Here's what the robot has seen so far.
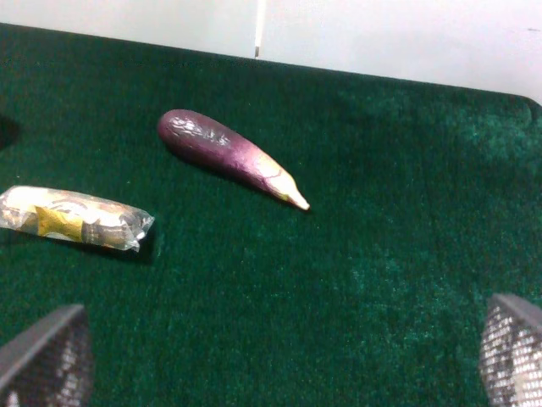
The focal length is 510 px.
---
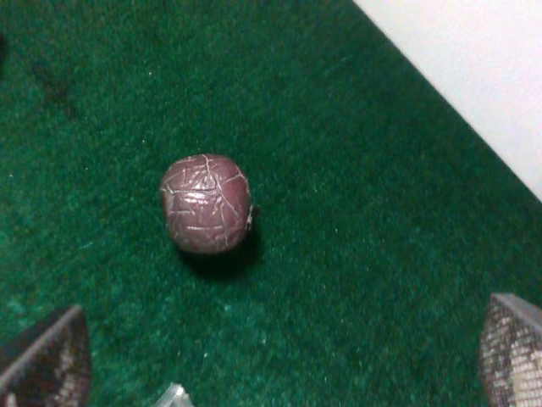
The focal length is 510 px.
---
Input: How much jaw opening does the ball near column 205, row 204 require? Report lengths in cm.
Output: ~4.9 cm
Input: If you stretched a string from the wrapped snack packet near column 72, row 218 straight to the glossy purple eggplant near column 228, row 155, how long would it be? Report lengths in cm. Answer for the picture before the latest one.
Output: ~15.1 cm
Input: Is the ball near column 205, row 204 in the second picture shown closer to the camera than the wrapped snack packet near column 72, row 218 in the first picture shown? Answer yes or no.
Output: yes
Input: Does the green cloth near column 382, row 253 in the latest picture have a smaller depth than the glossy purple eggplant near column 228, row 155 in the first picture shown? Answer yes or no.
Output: yes
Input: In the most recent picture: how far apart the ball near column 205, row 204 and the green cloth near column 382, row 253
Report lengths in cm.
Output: ~14.0 cm
